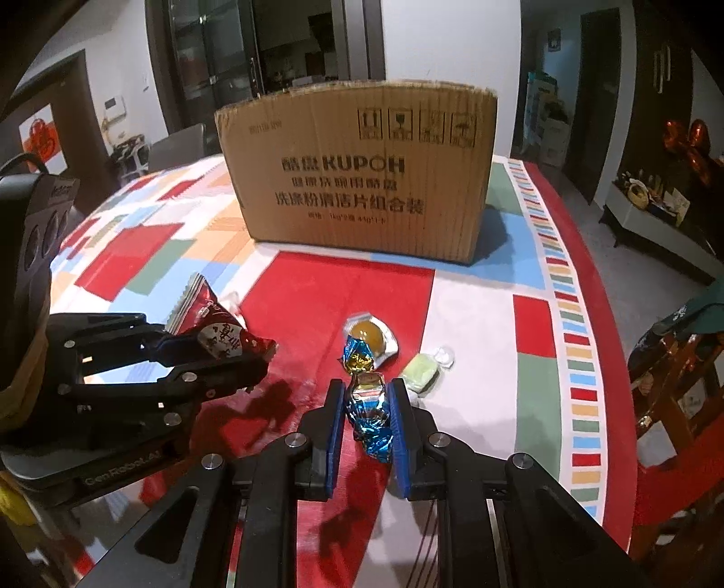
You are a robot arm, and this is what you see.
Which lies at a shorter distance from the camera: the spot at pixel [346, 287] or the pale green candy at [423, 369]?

The pale green candy at [423, 369].

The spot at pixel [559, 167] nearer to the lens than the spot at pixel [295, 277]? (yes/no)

No.

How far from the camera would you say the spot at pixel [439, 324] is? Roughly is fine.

20 centimeters.

